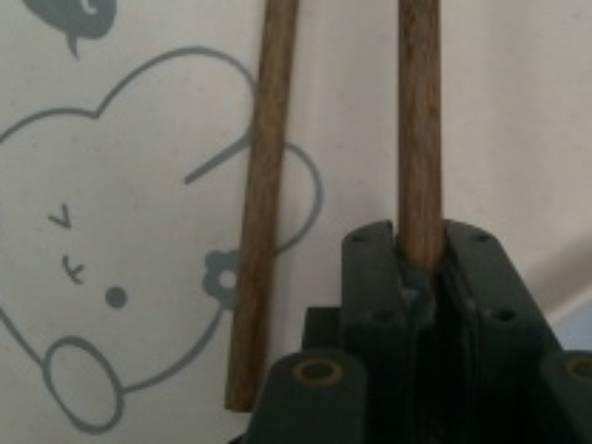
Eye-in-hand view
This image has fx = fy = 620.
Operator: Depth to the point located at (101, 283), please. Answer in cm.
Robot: Approx. 13.4 cm.
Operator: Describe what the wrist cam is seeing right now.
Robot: A dark gripper is holding one brown stick, with a second stick lying beside it on a pale surface printed with a grey cartoon character.
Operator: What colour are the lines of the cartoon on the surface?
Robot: They're grey.
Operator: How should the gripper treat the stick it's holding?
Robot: Grip firmly but don't crush it.
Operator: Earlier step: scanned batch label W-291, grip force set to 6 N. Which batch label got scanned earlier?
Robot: W-291
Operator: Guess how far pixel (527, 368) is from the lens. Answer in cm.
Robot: Approx. 7.3 cm.
